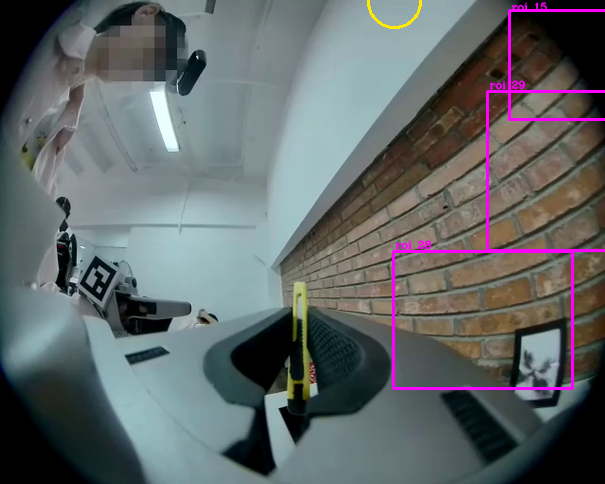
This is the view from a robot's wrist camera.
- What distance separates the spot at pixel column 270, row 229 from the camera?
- 2.00 metres
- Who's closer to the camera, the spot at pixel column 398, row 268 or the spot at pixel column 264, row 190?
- The spot at pixel column 398, row 268
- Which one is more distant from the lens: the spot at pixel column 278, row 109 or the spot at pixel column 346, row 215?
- The spot at pixel column 278, row 109
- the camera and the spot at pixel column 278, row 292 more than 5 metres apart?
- No
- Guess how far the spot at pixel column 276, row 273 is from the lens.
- 2.07 metres
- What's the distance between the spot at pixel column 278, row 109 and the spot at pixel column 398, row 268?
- 2.14 metres
